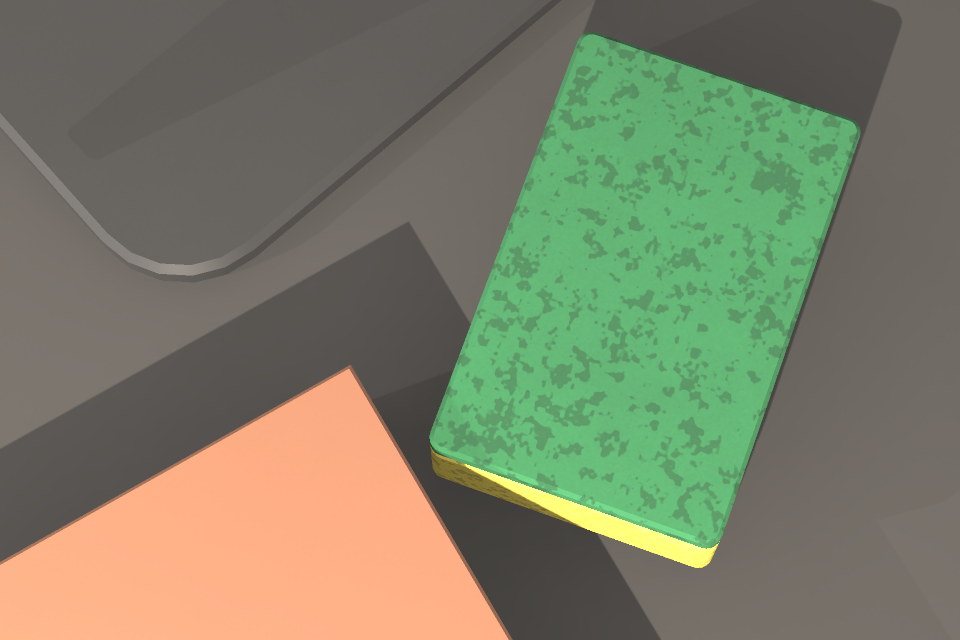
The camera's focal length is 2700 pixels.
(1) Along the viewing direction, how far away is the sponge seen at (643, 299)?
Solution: 61.3 cm
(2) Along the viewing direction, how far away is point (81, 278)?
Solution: 64.8 cm
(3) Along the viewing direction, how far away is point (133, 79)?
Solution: 65.1 cm
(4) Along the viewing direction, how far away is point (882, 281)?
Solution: 64.7 cm
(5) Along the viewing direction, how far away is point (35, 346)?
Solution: 64.4 cm
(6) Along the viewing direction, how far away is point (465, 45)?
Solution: 65.3 cm
